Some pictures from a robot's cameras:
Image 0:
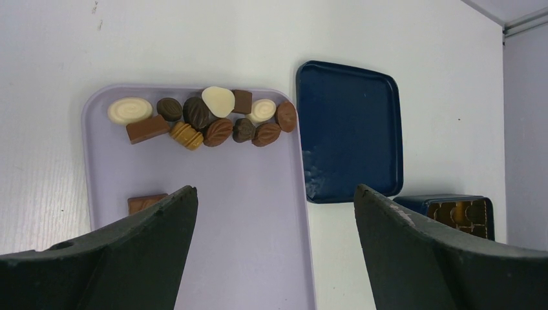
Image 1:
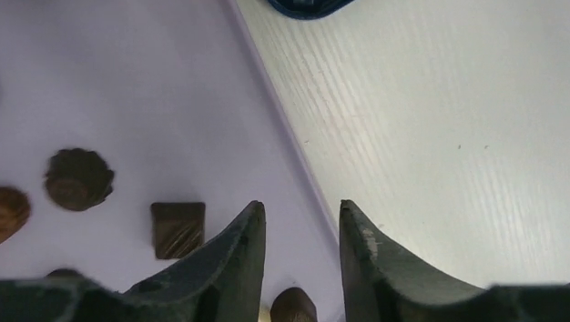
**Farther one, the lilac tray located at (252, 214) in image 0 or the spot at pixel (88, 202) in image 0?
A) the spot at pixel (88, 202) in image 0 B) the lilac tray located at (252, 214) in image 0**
B

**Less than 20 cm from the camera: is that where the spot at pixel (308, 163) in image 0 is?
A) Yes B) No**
B

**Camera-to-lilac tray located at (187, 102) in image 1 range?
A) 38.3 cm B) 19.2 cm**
B

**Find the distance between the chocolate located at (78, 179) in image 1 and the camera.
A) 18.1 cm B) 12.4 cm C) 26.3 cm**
A

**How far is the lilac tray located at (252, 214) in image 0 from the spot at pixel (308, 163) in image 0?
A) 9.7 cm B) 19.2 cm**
A

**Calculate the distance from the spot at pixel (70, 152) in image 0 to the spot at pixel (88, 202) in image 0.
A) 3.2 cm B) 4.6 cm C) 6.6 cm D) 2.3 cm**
B

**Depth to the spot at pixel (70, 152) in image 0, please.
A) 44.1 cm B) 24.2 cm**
B

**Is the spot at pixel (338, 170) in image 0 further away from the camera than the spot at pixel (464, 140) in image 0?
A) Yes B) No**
B

